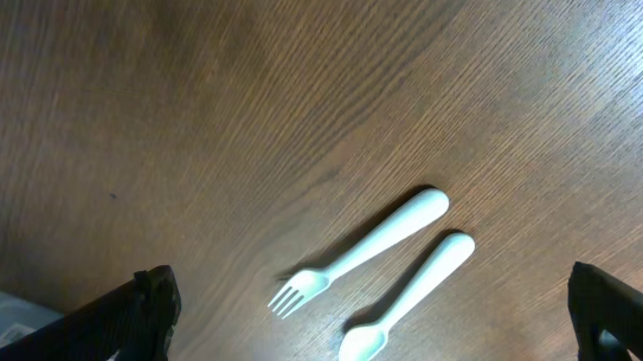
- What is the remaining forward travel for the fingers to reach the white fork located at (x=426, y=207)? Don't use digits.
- Fourteen centimetres.
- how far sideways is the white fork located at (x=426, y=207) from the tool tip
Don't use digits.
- Four centimetres right.
